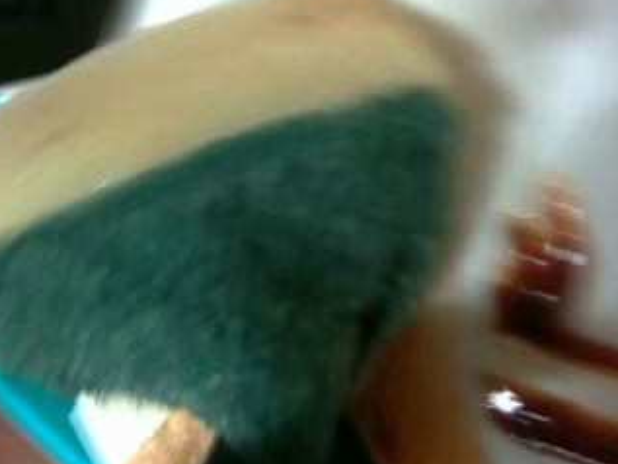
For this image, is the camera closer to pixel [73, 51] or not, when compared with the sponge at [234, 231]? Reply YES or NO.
NO
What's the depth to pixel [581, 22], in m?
About 0.075 m from the camera.
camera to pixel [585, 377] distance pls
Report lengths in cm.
The camera is 8.8 cm from pixel [585, 377].
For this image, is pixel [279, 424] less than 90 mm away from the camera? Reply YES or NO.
YES
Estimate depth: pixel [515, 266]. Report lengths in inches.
Around 3.5 in.
